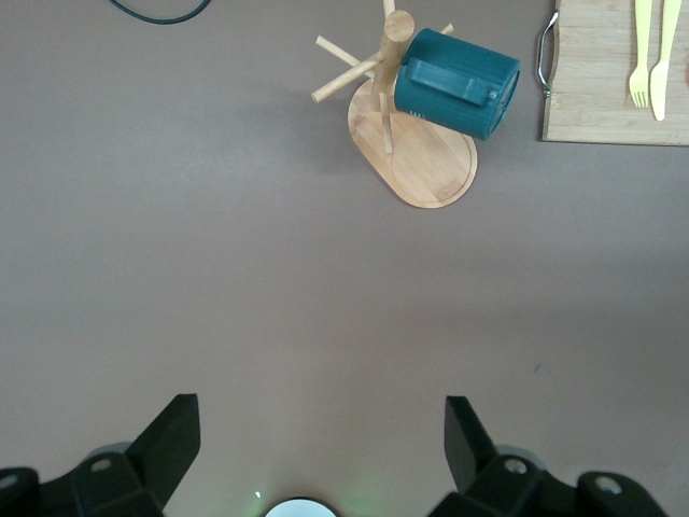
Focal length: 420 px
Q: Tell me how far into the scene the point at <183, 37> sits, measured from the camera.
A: 0.605 m
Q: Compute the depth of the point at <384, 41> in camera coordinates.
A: 0.347 m
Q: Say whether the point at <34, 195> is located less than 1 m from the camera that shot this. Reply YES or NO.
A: YES
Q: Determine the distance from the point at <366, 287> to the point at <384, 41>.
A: 0.384 m
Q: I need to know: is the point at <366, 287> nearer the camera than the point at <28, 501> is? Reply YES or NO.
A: NO
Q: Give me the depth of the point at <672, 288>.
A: 0.655 m
